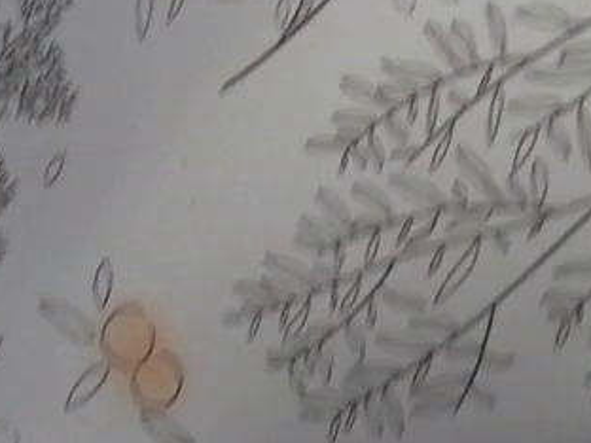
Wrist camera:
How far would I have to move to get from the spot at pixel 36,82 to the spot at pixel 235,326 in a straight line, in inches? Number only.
2.0
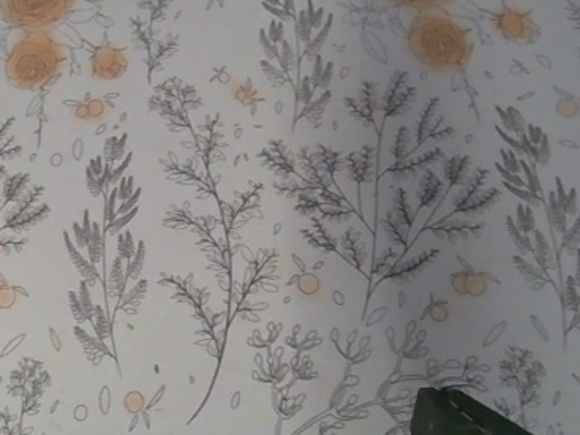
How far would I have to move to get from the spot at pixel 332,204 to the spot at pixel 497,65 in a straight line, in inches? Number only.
4.3
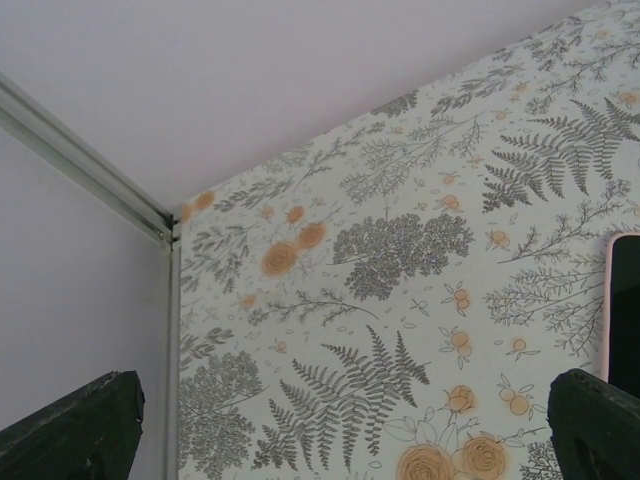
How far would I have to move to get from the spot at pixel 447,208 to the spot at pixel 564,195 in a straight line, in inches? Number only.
3.8
